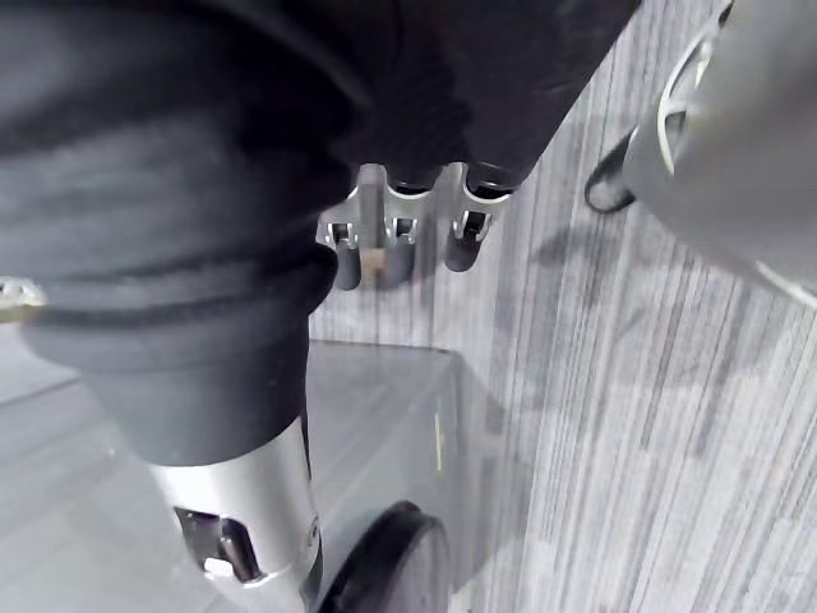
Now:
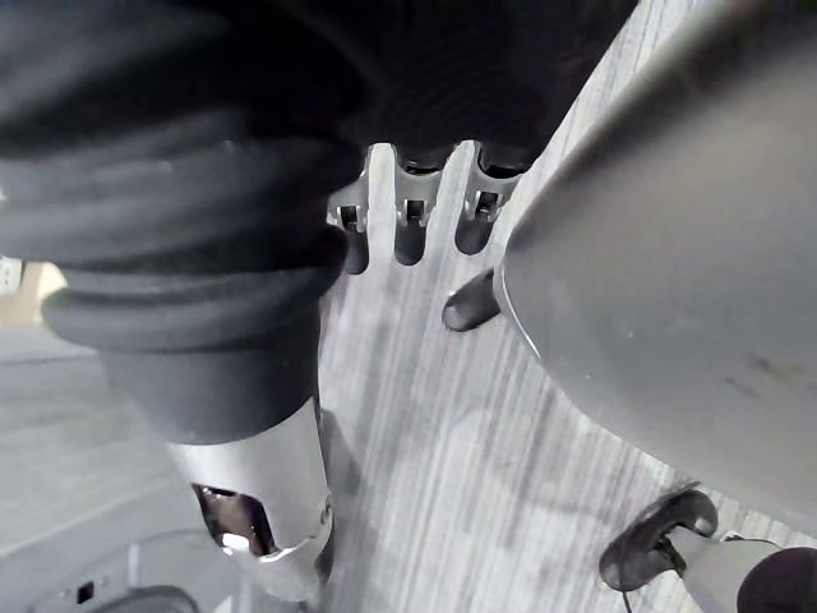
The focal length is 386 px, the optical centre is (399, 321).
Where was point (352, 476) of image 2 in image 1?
[493, 414]
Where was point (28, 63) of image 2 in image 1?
on the gripper
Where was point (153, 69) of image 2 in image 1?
on the gripper
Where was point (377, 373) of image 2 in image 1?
[511, 294]
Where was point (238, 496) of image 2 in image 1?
on the gripper
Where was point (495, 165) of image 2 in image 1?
on the gripper
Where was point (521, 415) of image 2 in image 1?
[707, 309]
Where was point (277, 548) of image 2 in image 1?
on the gripper
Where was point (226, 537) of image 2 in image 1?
on the gripper
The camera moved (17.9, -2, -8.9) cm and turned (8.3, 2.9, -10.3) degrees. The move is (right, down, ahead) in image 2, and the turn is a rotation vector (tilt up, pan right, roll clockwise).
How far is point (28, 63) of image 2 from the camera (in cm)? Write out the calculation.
In image 1: it moves with the camera, so can't triangulate
Depth by eye ~ 3.3 cm
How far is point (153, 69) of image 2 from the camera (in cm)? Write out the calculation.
In image 1: it moves with the camera, so can't triangulate
Depth by eye ~ 3.4 cm
